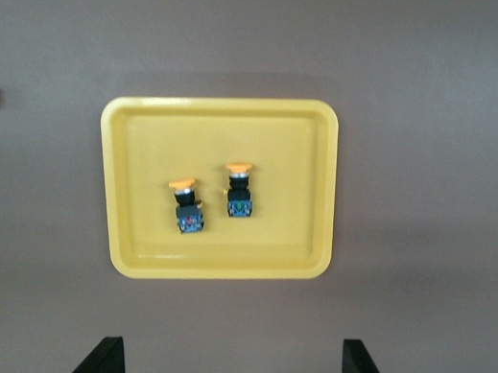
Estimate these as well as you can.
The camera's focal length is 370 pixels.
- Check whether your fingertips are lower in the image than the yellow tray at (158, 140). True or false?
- True
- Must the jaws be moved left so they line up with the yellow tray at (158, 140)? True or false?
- True
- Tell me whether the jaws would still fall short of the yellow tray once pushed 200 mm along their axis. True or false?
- True
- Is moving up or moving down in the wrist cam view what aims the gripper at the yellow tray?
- Up
